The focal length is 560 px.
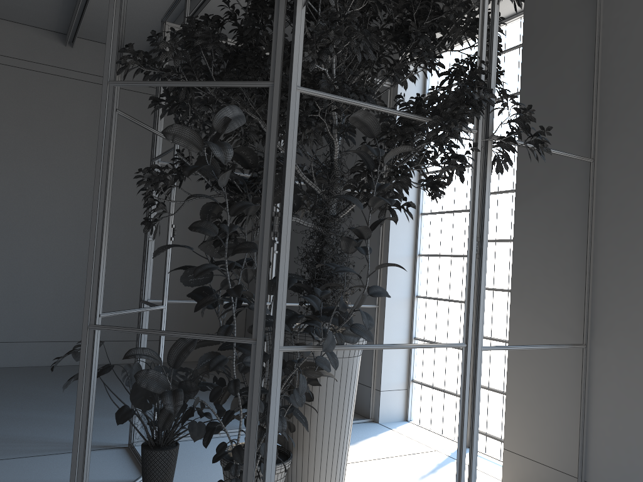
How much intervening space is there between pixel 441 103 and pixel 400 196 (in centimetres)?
55

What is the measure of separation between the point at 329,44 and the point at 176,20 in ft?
15.3

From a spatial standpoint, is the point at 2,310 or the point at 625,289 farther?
the point at 2,310

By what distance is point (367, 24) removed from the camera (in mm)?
3415

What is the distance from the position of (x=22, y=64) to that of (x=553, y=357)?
22.9ft

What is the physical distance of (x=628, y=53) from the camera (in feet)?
10.8

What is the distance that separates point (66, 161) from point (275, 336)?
6.05m

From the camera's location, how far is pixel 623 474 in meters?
3.13

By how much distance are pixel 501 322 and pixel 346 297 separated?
1870mm

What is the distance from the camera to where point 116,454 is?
4.16m

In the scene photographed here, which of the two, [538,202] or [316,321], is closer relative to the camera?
[316,321]

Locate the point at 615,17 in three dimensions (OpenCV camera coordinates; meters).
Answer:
(1.79, -1.36, 3.39)

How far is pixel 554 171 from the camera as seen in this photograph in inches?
145

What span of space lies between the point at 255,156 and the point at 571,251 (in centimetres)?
207

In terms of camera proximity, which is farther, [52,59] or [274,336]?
[52,59]

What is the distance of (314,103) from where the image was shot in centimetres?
298

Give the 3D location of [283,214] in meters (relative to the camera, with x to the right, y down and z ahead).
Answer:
(-0.16, -0.11, 2.35)

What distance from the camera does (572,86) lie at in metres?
3.61

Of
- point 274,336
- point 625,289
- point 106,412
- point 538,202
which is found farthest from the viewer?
point 106,412

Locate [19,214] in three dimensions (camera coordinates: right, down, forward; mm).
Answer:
(-3802, -328, 7017)

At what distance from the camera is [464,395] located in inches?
113

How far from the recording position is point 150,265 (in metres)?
4.46

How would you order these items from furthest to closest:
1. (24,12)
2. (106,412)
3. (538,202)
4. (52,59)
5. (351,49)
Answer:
(52,59)
(24,12)
(106,412)
(538,202)
(351,49)
